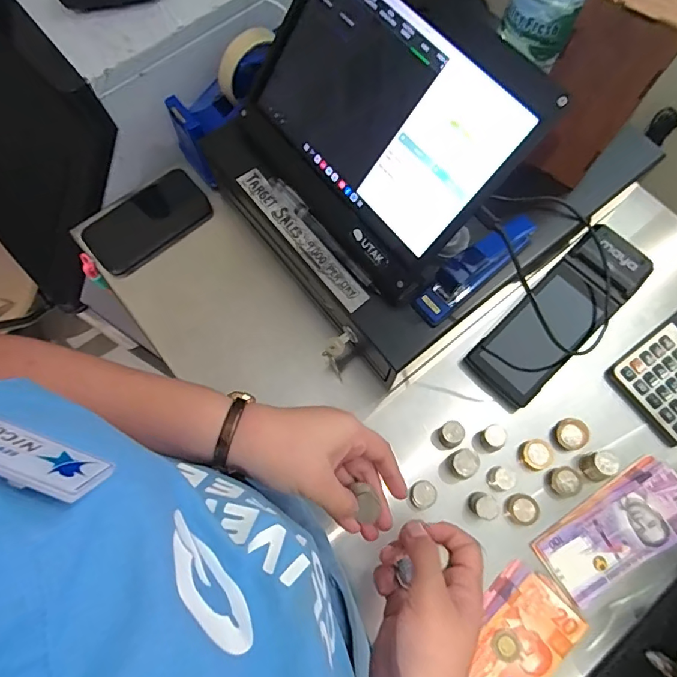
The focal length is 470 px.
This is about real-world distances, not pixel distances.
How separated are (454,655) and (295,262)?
362 mm

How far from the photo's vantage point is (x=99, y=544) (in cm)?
16.4

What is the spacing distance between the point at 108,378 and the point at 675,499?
0.541 meters

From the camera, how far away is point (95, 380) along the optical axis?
1.023 feet

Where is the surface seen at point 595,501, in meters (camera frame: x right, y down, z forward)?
(0.259, 0.164, 0.474)

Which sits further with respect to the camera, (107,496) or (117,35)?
(117,35)

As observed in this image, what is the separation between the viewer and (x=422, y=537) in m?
0.321

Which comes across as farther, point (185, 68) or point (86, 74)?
point (185, 68)

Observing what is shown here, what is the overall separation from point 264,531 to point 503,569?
0.311 meters

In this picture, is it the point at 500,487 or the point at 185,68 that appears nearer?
the point at 500,487

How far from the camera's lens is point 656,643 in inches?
17.08

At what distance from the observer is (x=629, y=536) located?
1.538 feet

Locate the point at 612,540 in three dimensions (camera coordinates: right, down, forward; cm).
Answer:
(27.3, 20.1, 46.8)

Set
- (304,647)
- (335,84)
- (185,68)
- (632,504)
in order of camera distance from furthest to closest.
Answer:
(185,68) → (632,504) → (335,84) → (304,647)

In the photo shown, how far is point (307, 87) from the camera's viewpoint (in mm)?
447

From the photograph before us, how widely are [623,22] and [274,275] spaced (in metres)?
0.401

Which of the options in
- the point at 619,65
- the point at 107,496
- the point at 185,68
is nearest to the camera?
the point at 107,496

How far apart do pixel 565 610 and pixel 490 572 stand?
0.237ft

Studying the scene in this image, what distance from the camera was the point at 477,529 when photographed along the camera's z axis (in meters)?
0.488

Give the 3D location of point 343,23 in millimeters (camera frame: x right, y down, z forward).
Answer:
(5, -278, 415)

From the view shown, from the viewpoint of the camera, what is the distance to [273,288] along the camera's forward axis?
57.5 centimetres

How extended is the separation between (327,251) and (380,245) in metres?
0.061

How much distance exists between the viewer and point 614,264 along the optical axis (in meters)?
0.507
